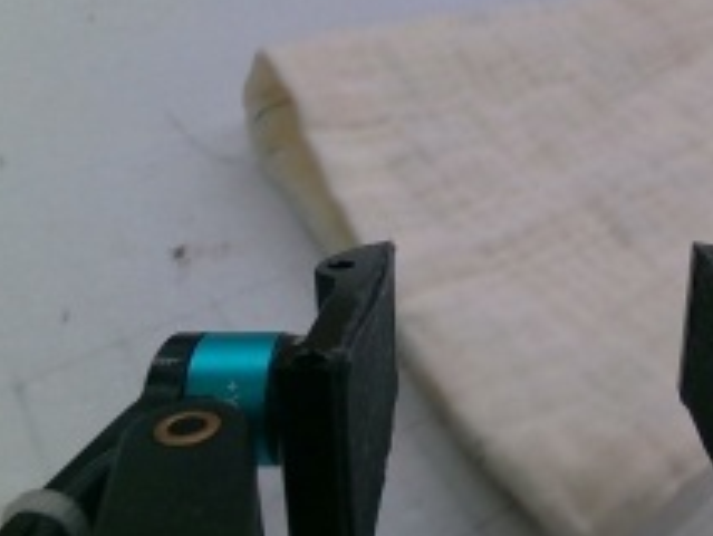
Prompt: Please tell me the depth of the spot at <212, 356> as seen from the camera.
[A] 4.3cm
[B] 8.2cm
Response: B

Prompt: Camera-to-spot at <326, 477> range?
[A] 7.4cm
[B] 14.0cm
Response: A

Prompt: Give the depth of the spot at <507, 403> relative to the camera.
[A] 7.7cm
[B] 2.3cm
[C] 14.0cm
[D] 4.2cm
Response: C

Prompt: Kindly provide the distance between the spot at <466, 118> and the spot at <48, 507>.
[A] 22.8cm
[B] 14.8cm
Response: B

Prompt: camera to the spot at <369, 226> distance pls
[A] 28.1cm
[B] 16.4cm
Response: B

